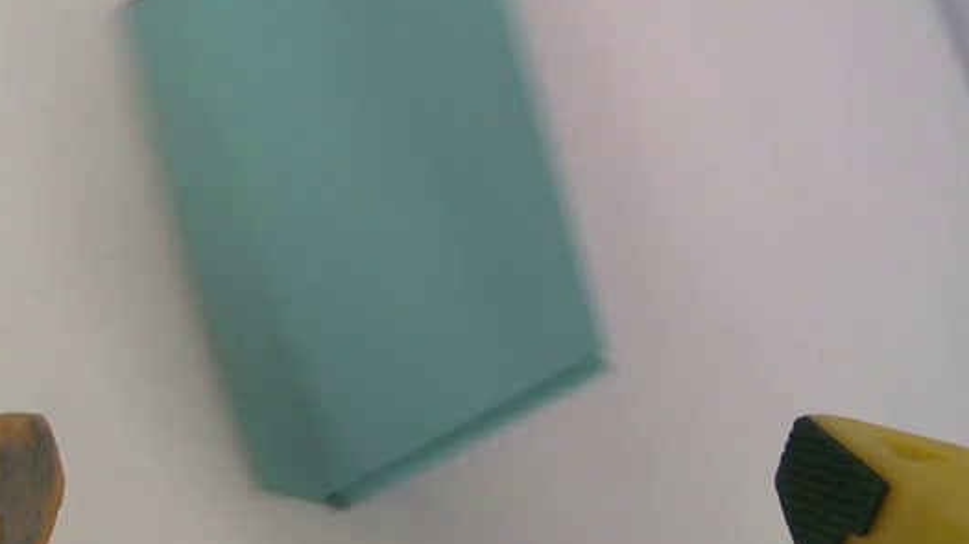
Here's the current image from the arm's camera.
Question: Please report the distance between the lens and the teal box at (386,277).
Answer: Looking through the camera, the teal box is about 7.7 in away.

Question: hand lined up w/ the teal box to within 0.8 in?
Answer: No

